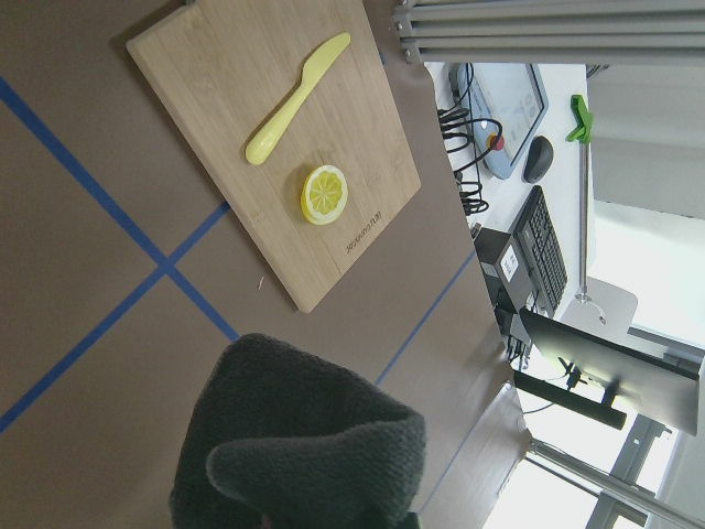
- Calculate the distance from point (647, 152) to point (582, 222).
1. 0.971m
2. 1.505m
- 1. 0.971m
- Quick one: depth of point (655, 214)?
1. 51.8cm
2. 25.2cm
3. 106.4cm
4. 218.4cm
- 4. 218.4cm
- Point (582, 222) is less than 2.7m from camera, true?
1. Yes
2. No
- 1. Yes
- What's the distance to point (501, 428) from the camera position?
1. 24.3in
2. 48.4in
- 2. 48.4in
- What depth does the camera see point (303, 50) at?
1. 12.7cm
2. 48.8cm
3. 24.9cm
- 2. 48.8cm
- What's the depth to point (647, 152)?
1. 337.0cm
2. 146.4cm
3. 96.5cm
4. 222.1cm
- 4. 222.1cm
